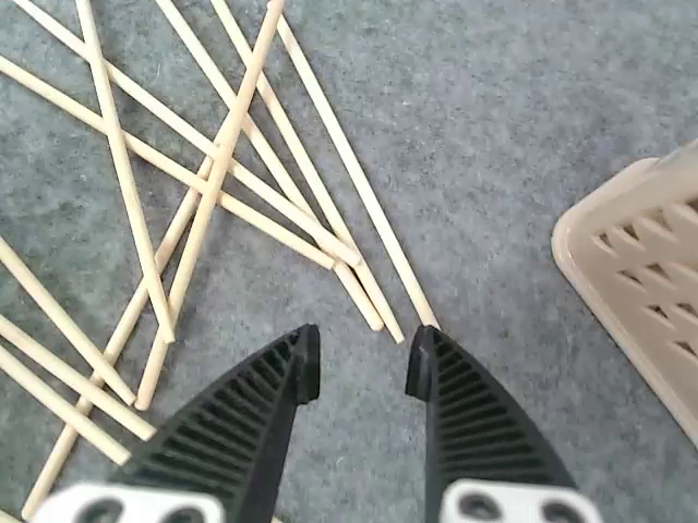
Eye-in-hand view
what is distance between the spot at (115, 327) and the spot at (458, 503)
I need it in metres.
The 3D distance between the spot at (115, 327) and the spot at (458, 503) comes to 0.170 metres.

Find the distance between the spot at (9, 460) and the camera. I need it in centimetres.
From the viewpoint of this photo, the spot at (9, 460) is 19.0 centimetres away.

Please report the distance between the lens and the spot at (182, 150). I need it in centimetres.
The camera is separated from the spot at (182, 150) by 21.3 centimetres.

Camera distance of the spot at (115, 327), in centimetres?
Seen from the camera, the spot at (115, 327) lies at a depth of 20.0 centimetres.

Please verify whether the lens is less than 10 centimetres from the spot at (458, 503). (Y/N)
Y

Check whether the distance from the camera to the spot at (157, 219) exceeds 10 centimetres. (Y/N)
Y

